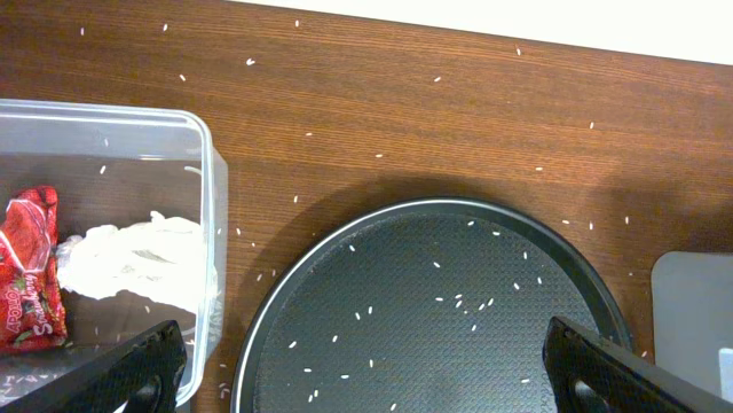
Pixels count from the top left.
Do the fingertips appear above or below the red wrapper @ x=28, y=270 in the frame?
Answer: Below
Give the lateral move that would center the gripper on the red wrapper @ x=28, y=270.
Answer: Left by 27.2 cm
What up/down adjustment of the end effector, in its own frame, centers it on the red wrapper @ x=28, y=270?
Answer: Down by 10.3 cm
